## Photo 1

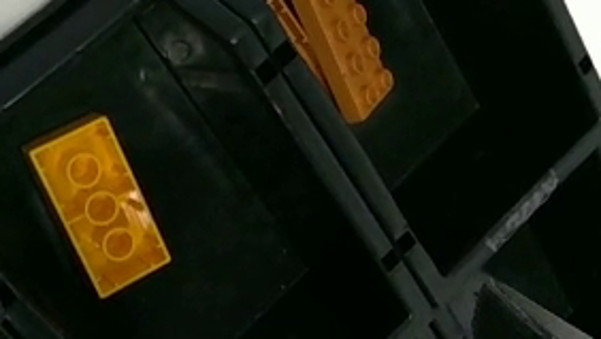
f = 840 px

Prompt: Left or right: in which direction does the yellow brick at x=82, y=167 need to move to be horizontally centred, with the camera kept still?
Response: right

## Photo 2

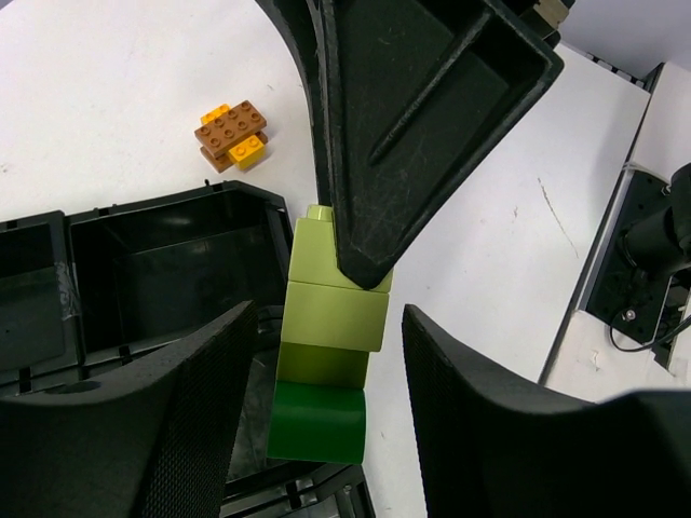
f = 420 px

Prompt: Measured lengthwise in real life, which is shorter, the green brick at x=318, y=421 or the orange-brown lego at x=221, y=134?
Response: green brick

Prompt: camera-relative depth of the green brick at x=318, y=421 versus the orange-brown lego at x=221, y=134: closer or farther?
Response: closer

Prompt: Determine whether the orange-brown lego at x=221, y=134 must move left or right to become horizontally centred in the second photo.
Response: right

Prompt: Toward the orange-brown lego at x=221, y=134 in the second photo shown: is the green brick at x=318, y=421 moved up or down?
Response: up

